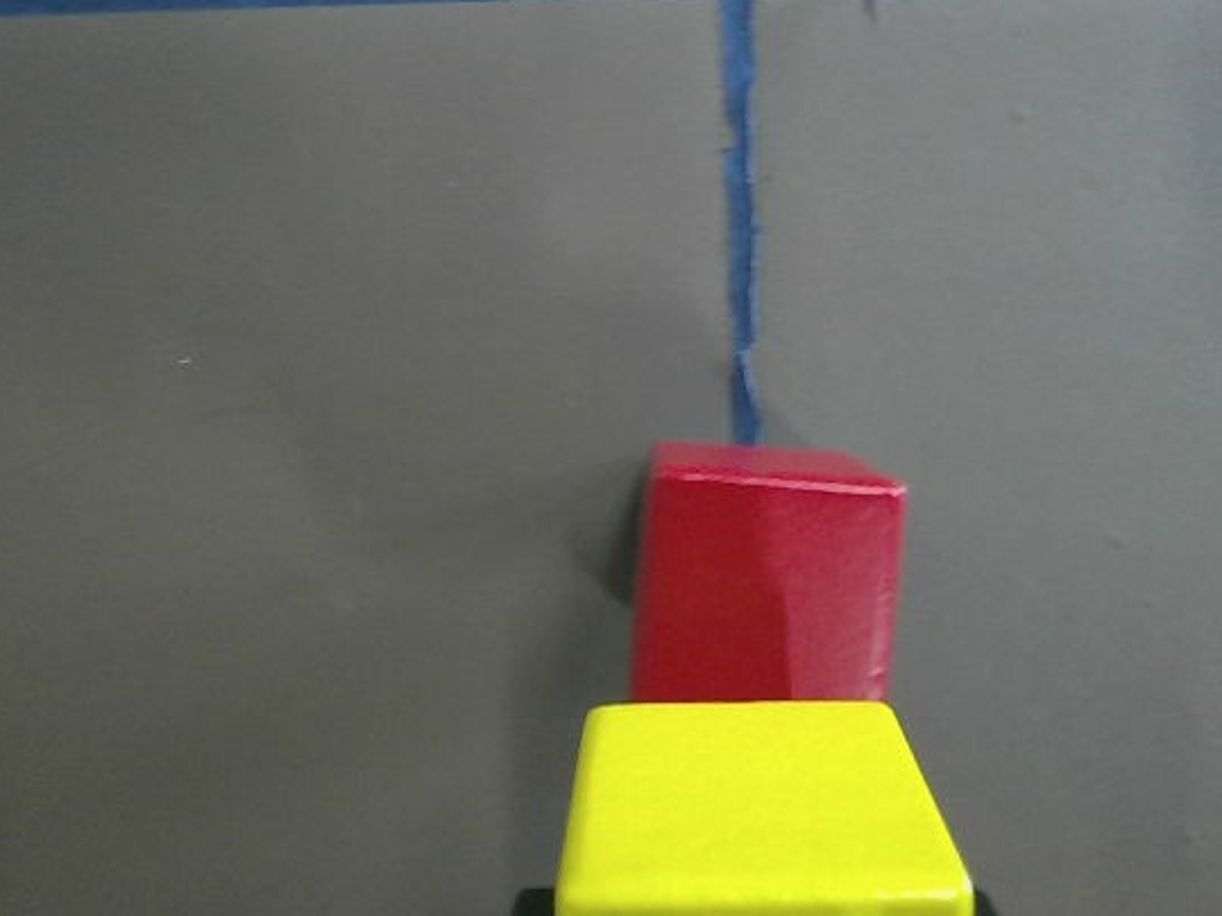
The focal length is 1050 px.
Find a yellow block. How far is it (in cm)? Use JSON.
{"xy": [690, 801], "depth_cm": 15.6}
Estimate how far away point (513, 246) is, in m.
0.295
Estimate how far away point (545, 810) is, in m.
0.304
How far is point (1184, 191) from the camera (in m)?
0.304
